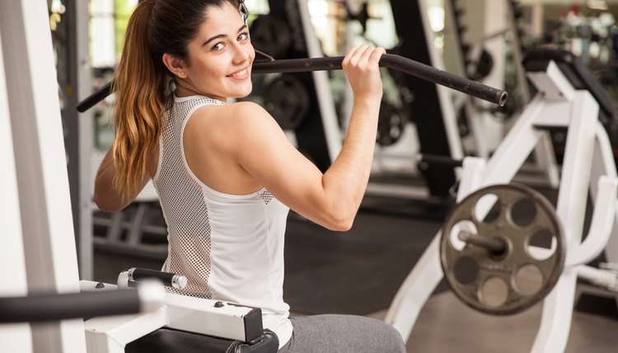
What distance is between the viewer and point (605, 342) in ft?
9.91

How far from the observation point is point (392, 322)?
8.85ft

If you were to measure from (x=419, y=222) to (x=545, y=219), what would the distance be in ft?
11.1

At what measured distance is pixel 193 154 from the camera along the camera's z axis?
1319 mm

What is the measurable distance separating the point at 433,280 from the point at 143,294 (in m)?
2.16

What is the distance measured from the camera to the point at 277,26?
237 inches

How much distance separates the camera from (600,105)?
286 cm

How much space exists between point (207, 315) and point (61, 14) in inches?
95.5

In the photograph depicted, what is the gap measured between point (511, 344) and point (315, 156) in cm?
334

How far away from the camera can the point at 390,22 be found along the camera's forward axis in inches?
380

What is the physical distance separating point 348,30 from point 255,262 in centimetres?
634

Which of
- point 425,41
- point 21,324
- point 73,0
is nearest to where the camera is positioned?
point 21,324

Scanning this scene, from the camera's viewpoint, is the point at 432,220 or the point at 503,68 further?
the point at 503,68

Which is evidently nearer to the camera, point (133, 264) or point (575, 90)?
point (575, 90)

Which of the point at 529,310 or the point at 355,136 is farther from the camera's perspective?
the point at 529,310

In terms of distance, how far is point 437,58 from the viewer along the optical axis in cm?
621

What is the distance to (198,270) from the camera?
1365 millimetres

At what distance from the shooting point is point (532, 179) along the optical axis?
7945 millimetres

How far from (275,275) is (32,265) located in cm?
54

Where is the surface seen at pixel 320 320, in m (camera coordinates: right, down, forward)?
(0.02, 0.27, 1.43)

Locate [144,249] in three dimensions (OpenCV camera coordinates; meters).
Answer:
(-0.98, 0.43, 4.47)

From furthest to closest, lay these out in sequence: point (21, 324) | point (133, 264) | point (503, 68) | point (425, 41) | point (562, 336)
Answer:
point (503, 68)
point (425, 41)
point (133, 264)
point (562, 336)
point (21, 324)

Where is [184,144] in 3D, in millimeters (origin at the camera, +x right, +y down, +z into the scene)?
(-221, -57, 1340)
